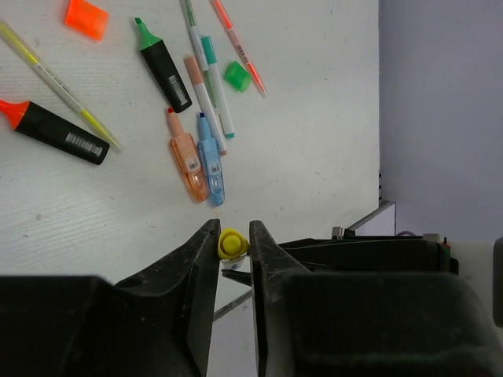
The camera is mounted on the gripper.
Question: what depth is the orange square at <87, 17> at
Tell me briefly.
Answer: The depth of the orange square at <87, 17> is 27 cm.

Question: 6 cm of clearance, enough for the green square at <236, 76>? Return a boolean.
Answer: true

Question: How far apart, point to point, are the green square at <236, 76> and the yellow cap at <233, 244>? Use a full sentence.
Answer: The yellow cap lies at a distance from the green square at <236, 76> of about 31 cm.

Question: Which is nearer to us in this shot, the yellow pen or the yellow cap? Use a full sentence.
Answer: For the yellow pen versus the yellow cap, closer to the camera is the yellow cap.

